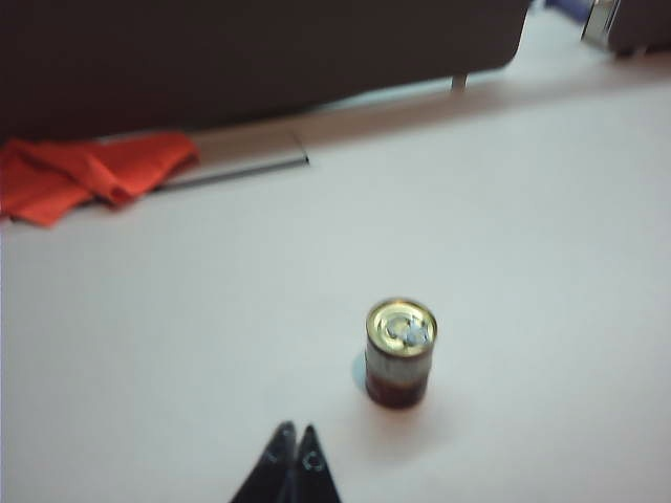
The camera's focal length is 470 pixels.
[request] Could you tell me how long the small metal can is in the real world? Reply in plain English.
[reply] I'd put the small metal can at 0.09 m.
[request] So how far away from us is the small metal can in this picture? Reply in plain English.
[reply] Estimated at 0.35 m.
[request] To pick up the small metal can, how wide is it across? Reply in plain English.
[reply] Something like 0.05 m.
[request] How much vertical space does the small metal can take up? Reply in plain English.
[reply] I'd say 0.07 m.
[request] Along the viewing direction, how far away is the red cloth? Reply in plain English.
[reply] Depth: 0.60 m.
